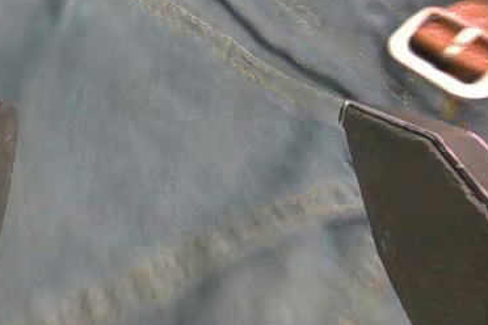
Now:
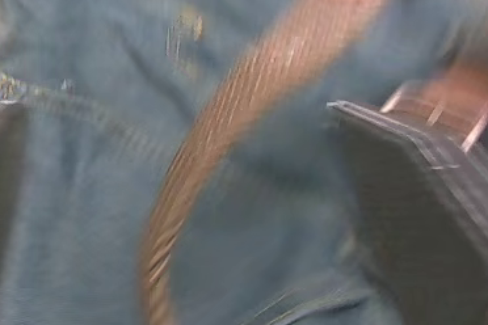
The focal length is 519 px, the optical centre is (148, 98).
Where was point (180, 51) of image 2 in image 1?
out of view
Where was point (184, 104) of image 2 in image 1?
out of view
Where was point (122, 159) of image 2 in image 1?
out of view
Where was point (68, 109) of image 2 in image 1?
out of view
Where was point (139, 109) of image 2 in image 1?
out of view
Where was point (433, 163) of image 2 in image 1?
on the gripper
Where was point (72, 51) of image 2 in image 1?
out of view
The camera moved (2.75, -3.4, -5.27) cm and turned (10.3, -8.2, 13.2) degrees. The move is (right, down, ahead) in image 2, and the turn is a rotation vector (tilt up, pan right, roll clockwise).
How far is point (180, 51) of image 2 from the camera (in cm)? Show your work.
Match in image 1: out of view, so can't triangulate
Depth by eye ≈ 32.2 cm
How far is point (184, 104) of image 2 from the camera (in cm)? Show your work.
Match in image 1: out of view, so can't triangulate
Depth by eye ≈ 29.6 cm
